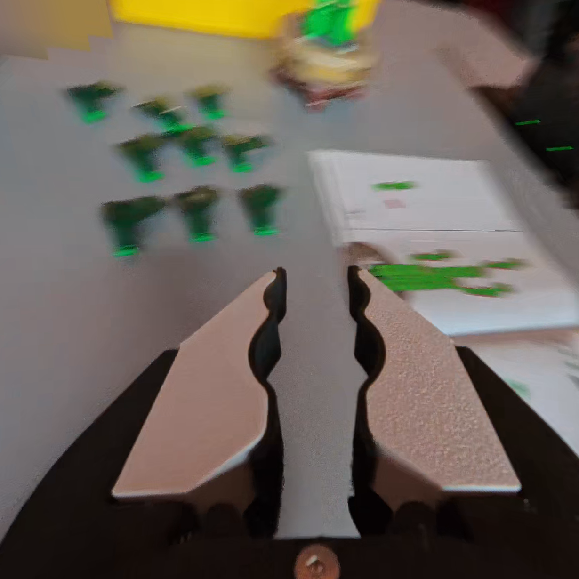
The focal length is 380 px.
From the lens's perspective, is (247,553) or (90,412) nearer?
(247,553)

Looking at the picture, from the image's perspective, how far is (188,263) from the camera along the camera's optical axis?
0.808 feet

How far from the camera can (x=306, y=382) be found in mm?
208

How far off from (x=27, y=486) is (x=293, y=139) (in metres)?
0.30

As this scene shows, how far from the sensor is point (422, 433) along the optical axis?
70mm

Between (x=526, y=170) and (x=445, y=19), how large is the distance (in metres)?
0.40

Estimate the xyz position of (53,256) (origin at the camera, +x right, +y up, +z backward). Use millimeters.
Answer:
(-134, 18, -235)

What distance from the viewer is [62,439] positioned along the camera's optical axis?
0.579 ft

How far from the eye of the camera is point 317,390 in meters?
0.21

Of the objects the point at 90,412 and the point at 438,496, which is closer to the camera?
the point at 438,496

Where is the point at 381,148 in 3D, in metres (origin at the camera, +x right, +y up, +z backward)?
(0.090, 0.133, -0.361)

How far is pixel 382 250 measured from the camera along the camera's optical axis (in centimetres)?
27.7

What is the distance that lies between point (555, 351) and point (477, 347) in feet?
0.19

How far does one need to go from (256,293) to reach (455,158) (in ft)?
1.12

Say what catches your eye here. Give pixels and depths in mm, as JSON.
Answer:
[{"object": "booklet", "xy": [434, 244], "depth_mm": 290}, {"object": "grey table", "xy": [18, 342], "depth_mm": 201}, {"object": "bamboo model", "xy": [331, 58], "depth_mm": 338}]

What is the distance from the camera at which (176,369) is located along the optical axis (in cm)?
9.0

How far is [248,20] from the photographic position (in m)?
0.43
